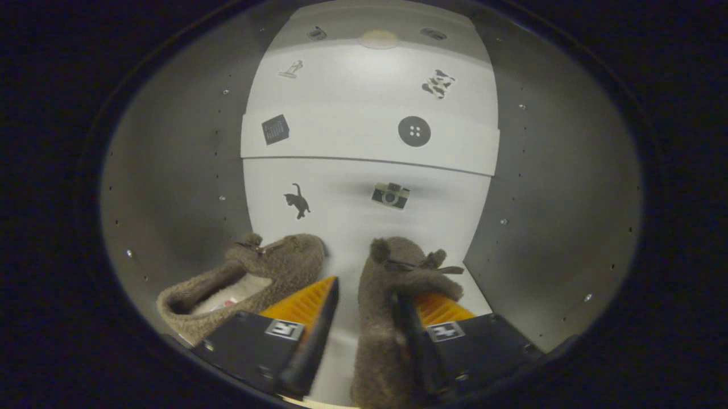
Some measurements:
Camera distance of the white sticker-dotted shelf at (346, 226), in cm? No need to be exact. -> 26 centimeters
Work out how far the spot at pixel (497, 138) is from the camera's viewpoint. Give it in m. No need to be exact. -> 0.19 meters
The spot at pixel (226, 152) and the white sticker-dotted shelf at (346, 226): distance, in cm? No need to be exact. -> 21 centimeters
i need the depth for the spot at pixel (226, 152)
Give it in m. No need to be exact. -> 0.18 meters
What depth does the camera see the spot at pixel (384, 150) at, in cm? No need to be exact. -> 21 centimeters
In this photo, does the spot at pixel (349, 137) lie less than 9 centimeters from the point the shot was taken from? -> no
